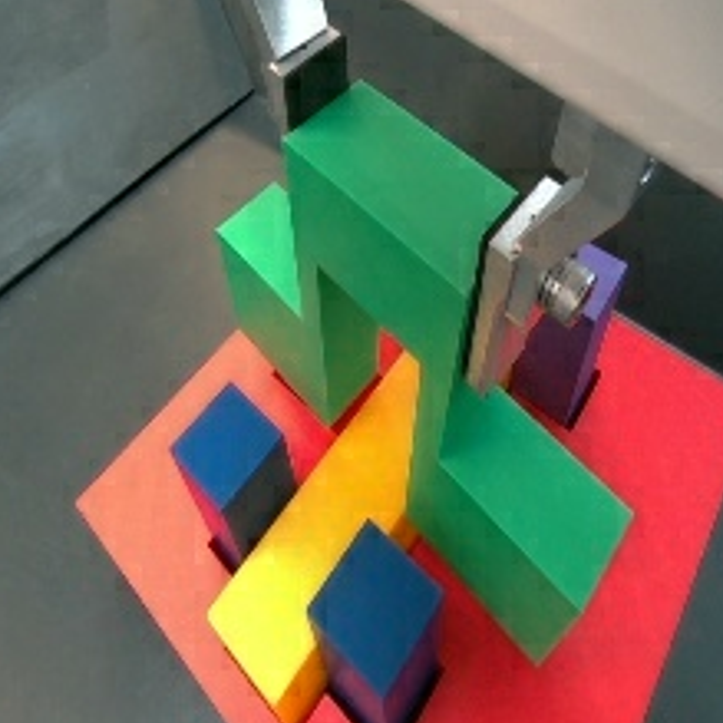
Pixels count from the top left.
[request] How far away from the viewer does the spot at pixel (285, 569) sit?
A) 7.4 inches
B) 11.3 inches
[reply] A
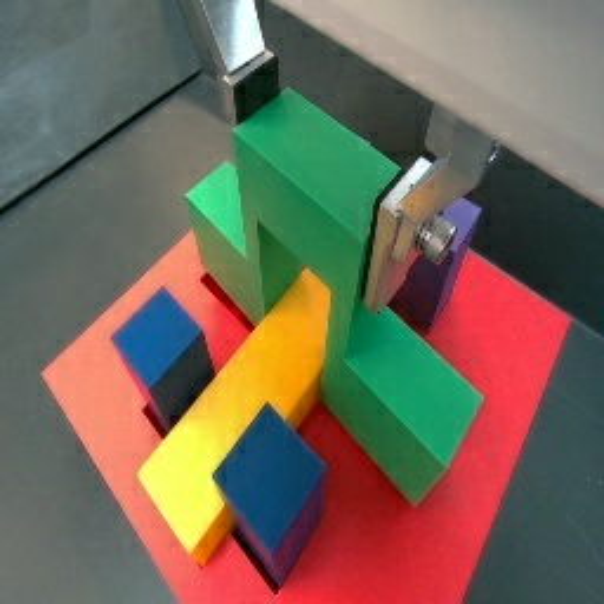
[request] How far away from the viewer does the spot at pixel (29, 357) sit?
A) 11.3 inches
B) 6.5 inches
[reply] A
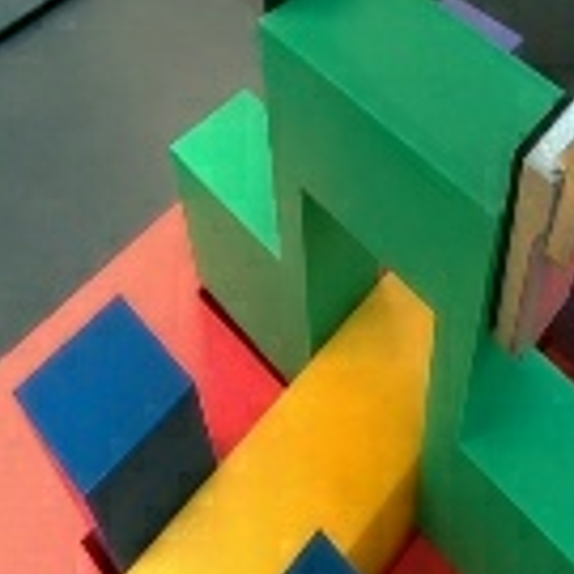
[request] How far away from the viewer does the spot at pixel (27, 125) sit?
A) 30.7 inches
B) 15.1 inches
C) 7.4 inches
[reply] B
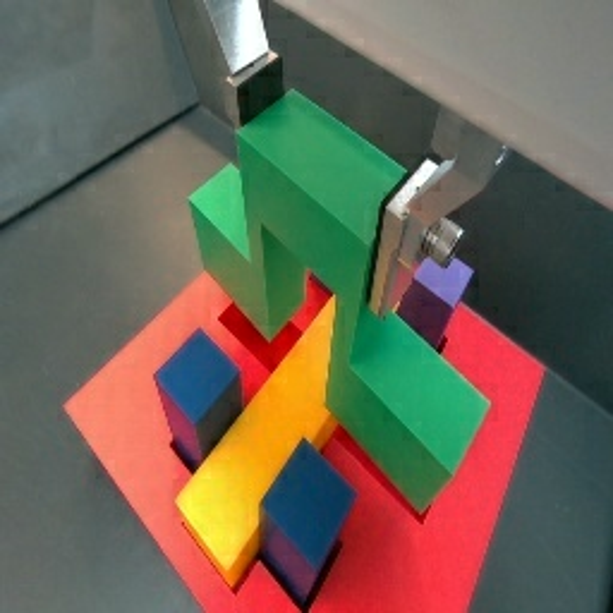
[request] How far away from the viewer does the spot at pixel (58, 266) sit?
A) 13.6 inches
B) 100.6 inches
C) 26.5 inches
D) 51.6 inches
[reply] A
